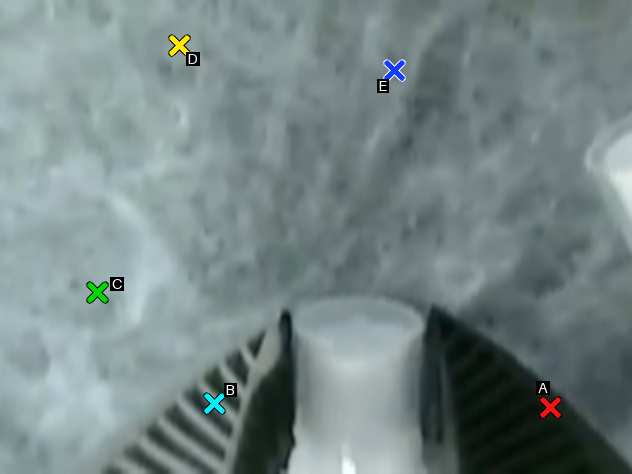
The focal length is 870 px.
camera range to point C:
5.0 in
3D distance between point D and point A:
2.6 in
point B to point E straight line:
1.9 in
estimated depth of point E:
4.5 in
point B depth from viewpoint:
4.3 in
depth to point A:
4.2 in
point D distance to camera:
4.6 in
